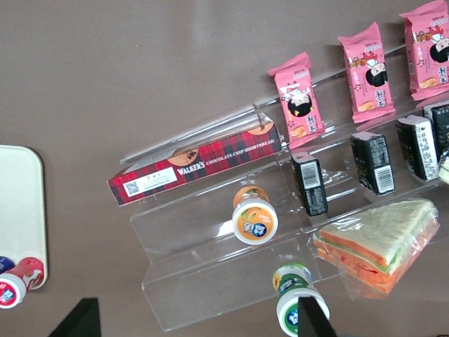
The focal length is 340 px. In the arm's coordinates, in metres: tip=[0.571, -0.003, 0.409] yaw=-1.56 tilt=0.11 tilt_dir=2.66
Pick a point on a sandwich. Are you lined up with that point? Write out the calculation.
Sandwich: at (374, 244)
Where the gripper would land: (231, 158)
Error right in the picture ~ 0.150 m
Error up in the picture ~ -0.053 m
Picture right, in the arm's axes = (cos(yaw), sin(yaw)) = (cos(-1.56), sin(-1.56)) = (0.011, -1.000)
Picture up, in the arm's axes = (-sin(yaw), cos(yaw)) = (1.000, 0.011)
Move = error right * picture right + error up * picture up = 0.150 * (0.011, -1.000) + (-0.053) * (1.000, 0.011) = (-0.051, -0.151) m
Goal = tip + move = (0.571, -0.003) + (-0.051, -0.151) = (0.520, -0.154) m
Length of the move = sqrt((-0.051)**2 + (-0.151)**2) = 0.159 m
Lined up (within 0.02 m)? 0.159 >= 0.02, so no
